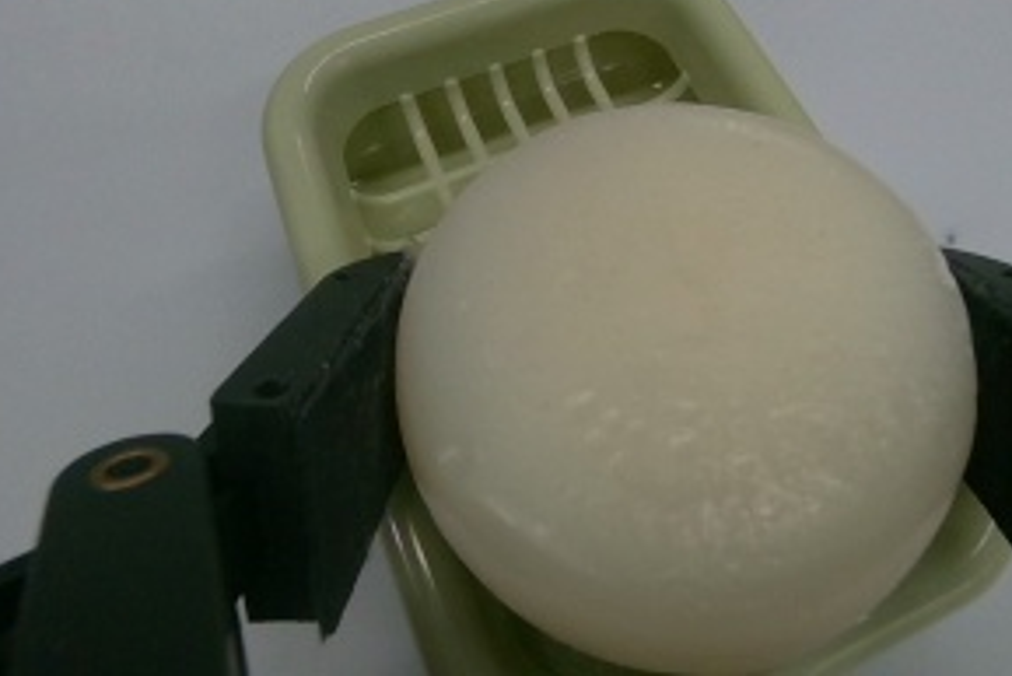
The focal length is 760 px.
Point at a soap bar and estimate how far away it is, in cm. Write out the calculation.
Pixel: (688, 352)
Edges: (400, 388), (971, 388)
Size in the image = 971 - 400 = 571 px
True size ≈ 5.9 cm
Distance = focal length * true size / size in the image = 760 * 5.9 / 571 = 7.9 cm
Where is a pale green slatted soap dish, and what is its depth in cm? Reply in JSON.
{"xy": [418, 92], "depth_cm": 14.0}
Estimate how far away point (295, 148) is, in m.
0.123
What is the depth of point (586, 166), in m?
0.086
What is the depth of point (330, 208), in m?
0.120
